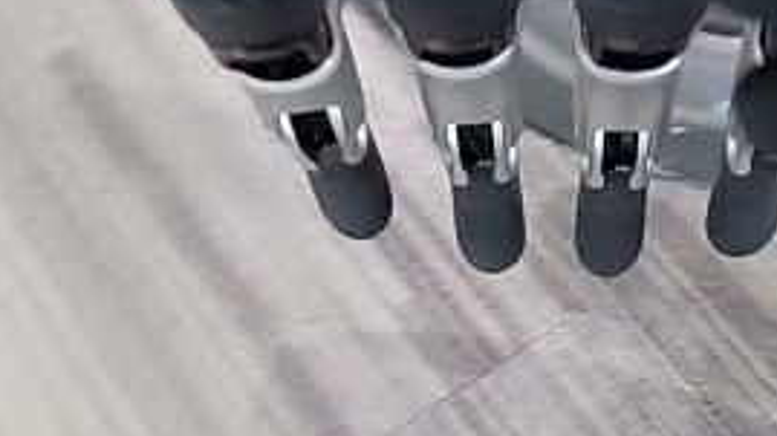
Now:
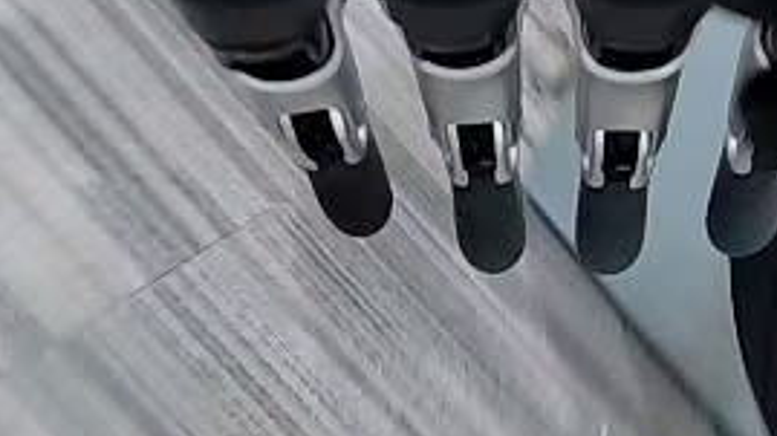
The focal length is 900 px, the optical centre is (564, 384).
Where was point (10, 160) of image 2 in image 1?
[345, 281]
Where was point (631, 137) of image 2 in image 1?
on the gripper
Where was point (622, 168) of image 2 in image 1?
on the gripper
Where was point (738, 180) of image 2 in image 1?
on the gripper
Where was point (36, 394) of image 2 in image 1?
out of view
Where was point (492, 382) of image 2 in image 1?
out of view
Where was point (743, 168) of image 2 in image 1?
on the gripper
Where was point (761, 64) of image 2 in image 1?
on the gripper
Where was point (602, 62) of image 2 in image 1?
on the gripper
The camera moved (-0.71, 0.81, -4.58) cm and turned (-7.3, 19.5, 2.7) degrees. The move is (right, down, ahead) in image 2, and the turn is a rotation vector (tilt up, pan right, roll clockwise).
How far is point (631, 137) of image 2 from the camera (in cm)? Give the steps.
Same point in image 1: it moves with the camera, so can't triangulate
Estimated depth ~ 16.0 cm
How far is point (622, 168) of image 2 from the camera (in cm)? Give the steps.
Same point in image 1: it moves with the camera, so can't triangulate
Estimated depth ~ 17.3 cm
